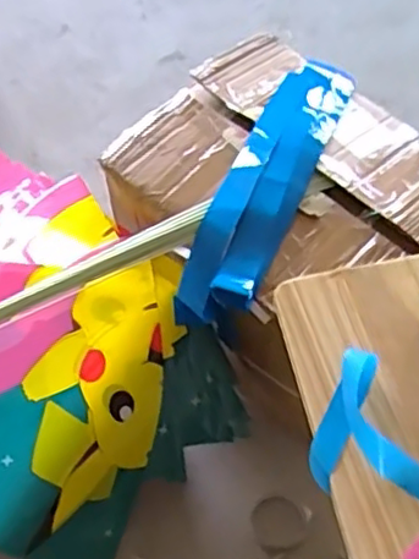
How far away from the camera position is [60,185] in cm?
111.9

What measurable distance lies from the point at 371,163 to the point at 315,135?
8.5cm

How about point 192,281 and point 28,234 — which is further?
point 28,234

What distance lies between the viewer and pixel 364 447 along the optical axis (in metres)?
0.590

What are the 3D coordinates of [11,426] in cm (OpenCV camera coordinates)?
(-23.6, 17.5, 87.4)

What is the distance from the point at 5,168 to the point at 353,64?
85.4 cm

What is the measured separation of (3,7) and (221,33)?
0.484 metres

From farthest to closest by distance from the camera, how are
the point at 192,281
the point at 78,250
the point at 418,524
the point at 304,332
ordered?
the point at 78,250 → the point at 192,281 → the point at 304,332 → the point at 418,524

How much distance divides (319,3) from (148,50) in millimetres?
419

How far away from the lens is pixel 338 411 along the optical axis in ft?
1.991

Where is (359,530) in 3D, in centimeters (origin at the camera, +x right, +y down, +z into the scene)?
(11.7, 19.4, 56.0)

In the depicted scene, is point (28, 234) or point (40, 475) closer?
point (40, 475)

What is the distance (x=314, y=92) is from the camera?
1075 mm

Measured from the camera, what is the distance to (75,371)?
0.909 metres

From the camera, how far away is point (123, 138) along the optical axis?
103.4 cm

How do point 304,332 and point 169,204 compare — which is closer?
point 304,332

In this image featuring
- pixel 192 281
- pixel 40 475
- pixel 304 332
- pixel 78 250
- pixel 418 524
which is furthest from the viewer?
pixel 78 250

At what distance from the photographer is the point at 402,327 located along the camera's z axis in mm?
655

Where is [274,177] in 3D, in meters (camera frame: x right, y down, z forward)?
(0.083, -0.129, 0.969)

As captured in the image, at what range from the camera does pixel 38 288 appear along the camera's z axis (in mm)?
853

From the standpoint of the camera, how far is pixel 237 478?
113.2cm

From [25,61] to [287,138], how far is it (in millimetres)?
821

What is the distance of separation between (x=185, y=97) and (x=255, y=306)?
356 millimetres
